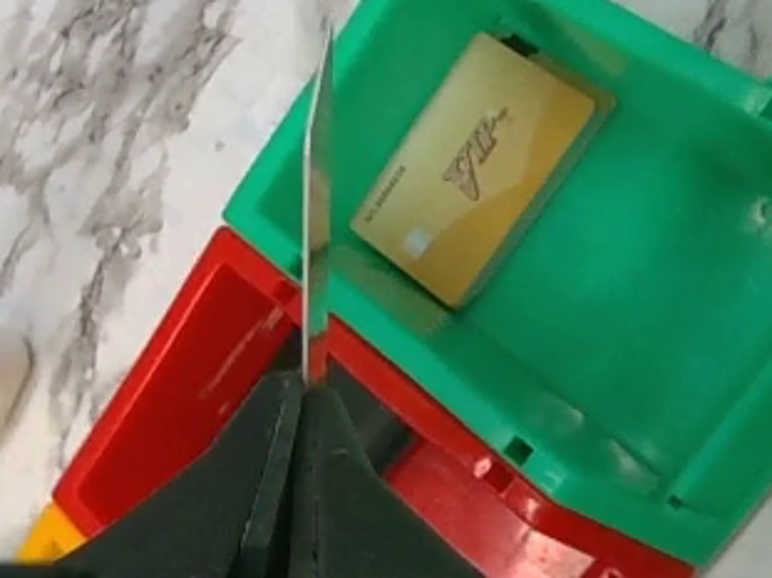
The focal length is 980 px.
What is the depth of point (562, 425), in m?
0.305
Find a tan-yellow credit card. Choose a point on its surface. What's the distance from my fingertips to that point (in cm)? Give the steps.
Where the fingertips would meet: at (295, 415), depth ≈ 14.9 cm
Tan-yellow credit card: at (510, 117), depth ≈ 34.1 cm
Forward = object depth − fingertip depth = 34.1 − 14.9 = 19.2 cm
Right of the fingertips ≈ 6.7 cm
Down from the fingertips ≈ -8.0 cm
Total distance = √(forward² + right² + down²) = √(19.2² + 6.7² + (-8.0)²) = 21.9 cm
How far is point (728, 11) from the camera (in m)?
0.328
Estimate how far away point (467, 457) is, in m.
0.278
